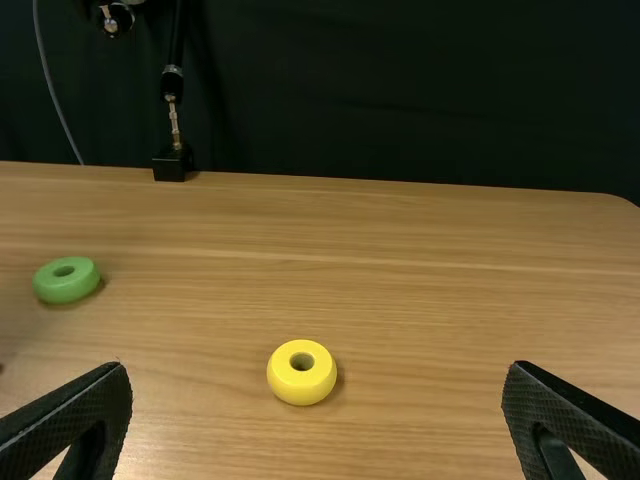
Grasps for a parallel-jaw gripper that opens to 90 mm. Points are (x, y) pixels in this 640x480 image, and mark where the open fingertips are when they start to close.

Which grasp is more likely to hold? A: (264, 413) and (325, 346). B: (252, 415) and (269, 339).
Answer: A

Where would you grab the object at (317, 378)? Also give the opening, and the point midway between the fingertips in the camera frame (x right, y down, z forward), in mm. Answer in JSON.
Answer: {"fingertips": [[252, 378], [351, 382]], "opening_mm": 70, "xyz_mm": [-8, 99, 276]}

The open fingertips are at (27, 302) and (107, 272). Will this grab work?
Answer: Yes

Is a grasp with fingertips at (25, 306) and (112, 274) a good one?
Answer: Yes

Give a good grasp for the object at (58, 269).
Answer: [[22, 299], [112, 272]]

